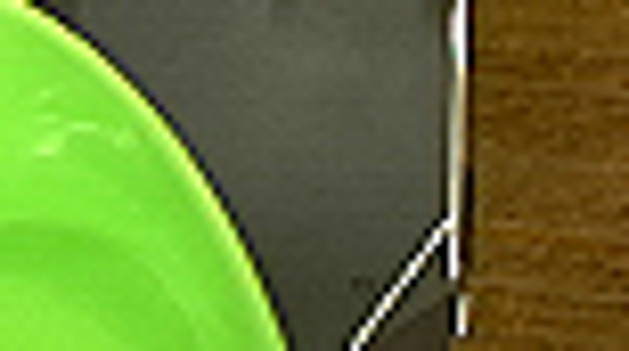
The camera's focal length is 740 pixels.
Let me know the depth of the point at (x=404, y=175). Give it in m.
0.417 metres
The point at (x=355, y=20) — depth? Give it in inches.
17.2 inches
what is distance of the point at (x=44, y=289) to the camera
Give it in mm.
155 millimetres
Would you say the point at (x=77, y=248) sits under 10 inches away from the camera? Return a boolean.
true
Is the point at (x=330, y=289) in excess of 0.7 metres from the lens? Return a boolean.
false
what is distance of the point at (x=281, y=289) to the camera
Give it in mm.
403 millimetres
